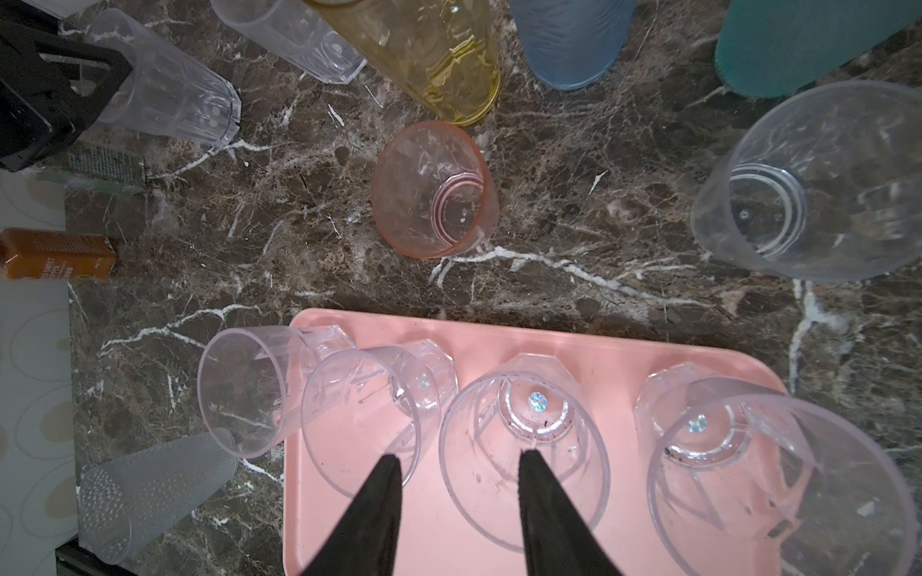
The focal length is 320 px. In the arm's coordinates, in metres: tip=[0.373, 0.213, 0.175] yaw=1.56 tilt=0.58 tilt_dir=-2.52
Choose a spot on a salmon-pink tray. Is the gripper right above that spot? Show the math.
Salmon-pink tray: at (440, 545)
Spot straight below the gripper: (532, 356)
Offset right in the image ≈ -0.078 m
Offset up in the image ≈ -0.158 m
Image right, in the arm's axes = (cos(yaw), sin(yaw)) = (cos(1.56), sin(1.56)) = (0.011, 1.000)
Image up, in the arm's axes = (-sin(yaw), cos(yaw)) = (-1.000, 0.011)
Move = offset right × image right + offset up × image up = -0.078 × (0.011, 1.000) + (-0.158) × (-1.000, 0.011) = (0.157, -0.080) m
Goal = tip + move = (0.373, 0.213) + (0.157, -0.080) = (0.530, 0.133) m
Length of the move = √(0.157² + (-0.080)²) = 0.176 m
Lined up (within 0.02 m)? 0.176 ≥ 0.02, so no
